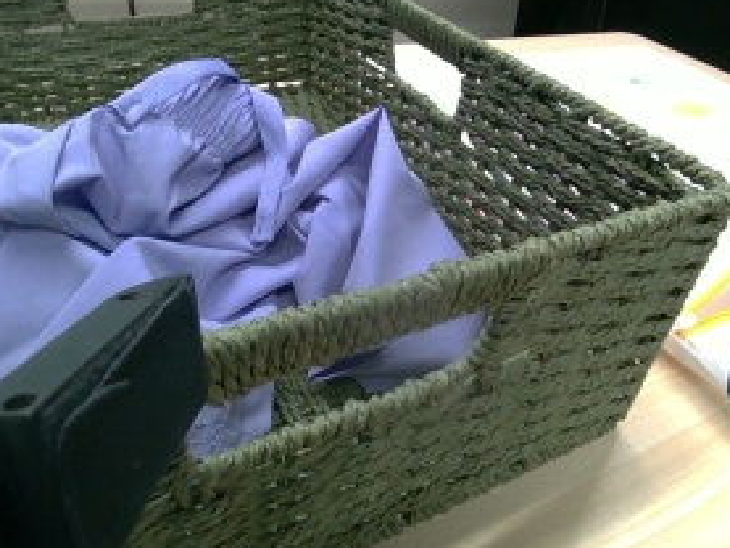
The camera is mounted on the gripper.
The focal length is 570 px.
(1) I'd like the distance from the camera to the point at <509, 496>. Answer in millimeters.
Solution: about 219 millimeters
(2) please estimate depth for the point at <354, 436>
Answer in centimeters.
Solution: about 16.4 centimeters
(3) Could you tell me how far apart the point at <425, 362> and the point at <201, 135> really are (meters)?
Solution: about 0.127 meters
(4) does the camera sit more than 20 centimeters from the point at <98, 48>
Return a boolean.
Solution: true
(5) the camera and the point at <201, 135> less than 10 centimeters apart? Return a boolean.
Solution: false
